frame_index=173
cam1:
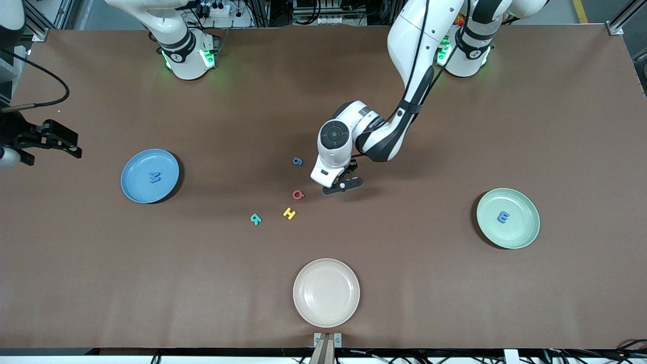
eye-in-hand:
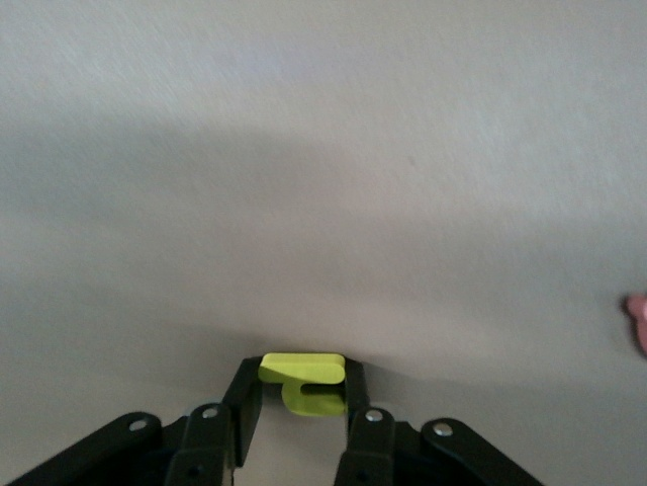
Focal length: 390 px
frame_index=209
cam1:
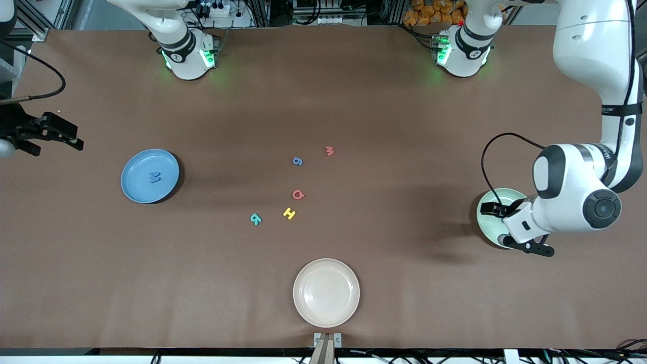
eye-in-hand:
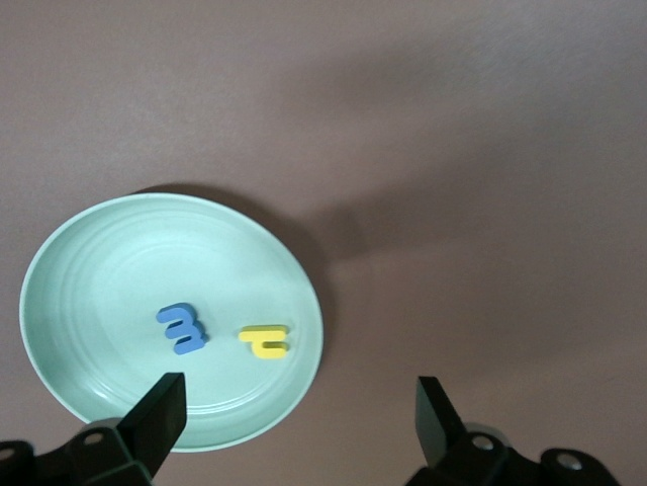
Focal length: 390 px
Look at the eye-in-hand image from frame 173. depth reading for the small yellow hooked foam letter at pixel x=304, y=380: 15 centimeters.
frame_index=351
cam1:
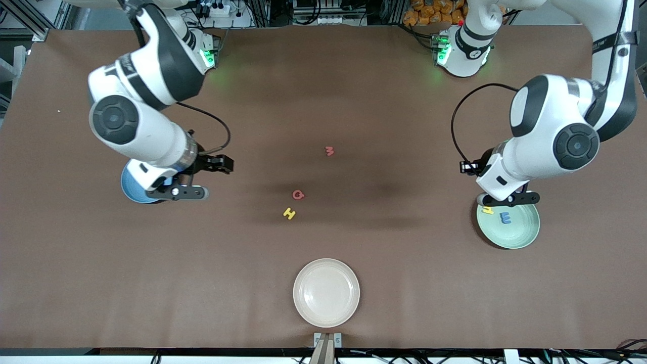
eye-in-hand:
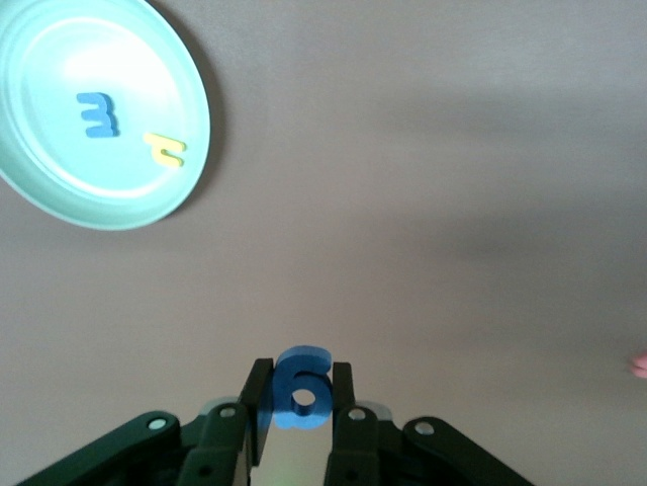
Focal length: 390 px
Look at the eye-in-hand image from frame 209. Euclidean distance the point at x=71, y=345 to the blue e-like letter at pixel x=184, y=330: 8 centimeters.
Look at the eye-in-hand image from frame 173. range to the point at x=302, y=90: 13 centimeters.
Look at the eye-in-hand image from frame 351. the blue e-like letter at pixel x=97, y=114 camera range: 33 centimeters.
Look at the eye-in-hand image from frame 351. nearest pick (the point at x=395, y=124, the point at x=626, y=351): The point at x=395, y=124.
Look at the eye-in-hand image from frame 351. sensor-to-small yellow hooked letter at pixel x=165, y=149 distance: 34 centimeters.
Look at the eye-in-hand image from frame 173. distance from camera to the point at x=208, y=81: 14 centimeters.
